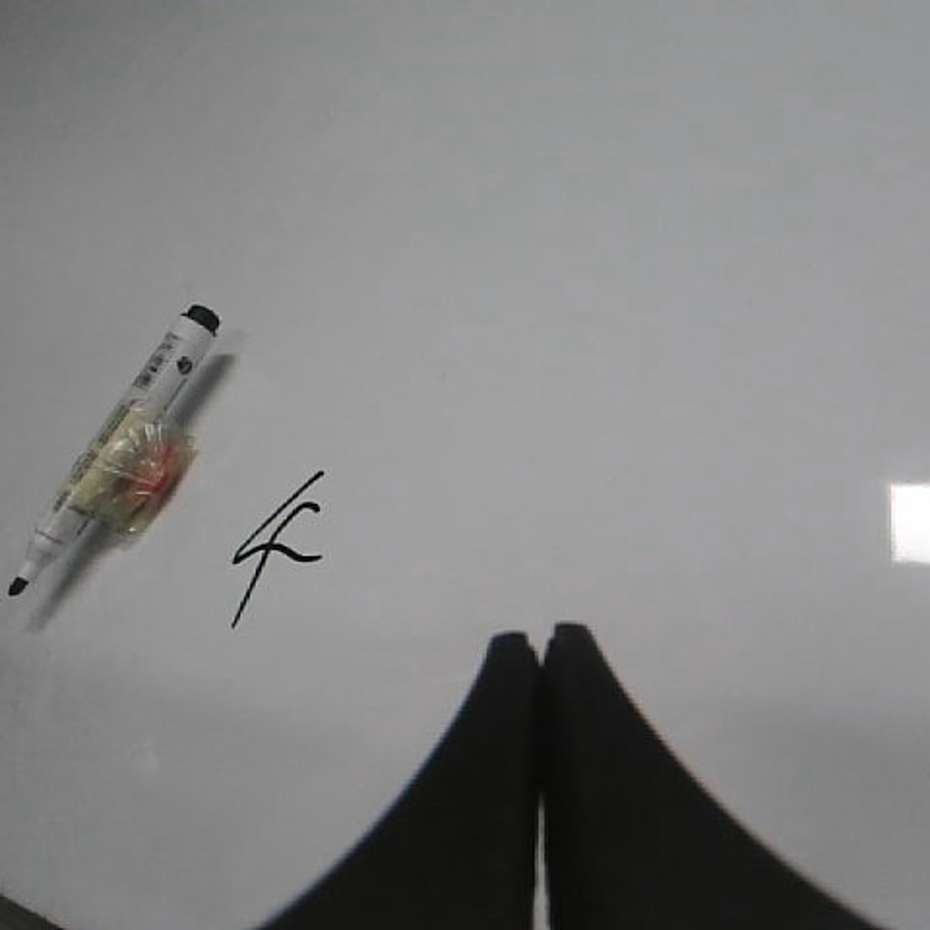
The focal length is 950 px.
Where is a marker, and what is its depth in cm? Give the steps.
Position in the image: (183, 347)
Edge pixels: (10, 595), (208, 310)
Size in pixels = sqrt((208 - 10)**2 + (595 - 310)**2) = 347 px
Real size ~ 13.5 cm
Depth = focal length * real size / size in pixels = 950 * 13.5 / 347 = 37.0 cm
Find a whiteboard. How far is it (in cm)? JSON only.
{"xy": [615, 295], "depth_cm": 33.0}
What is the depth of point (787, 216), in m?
0.32
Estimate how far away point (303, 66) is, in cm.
50.9
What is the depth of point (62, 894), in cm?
30.7
